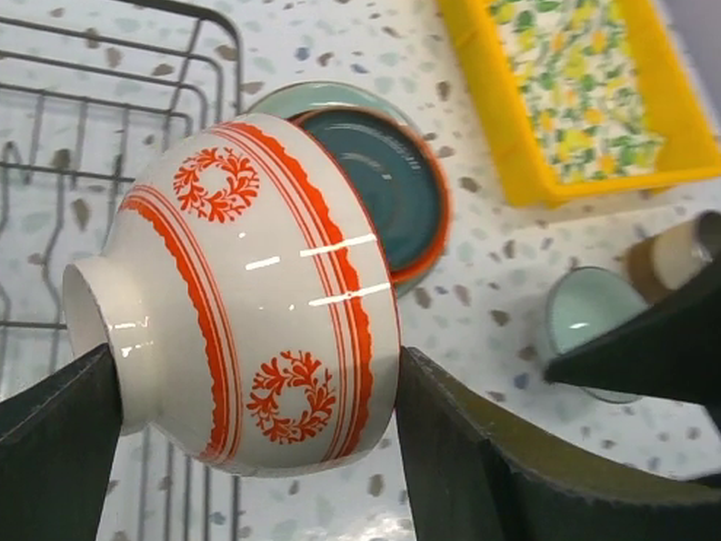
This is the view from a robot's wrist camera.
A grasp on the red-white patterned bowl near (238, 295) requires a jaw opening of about 66 mm.
